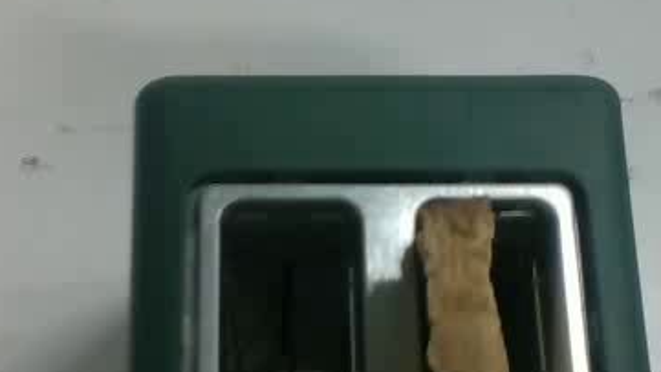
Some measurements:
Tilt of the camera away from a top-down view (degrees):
23 degrees
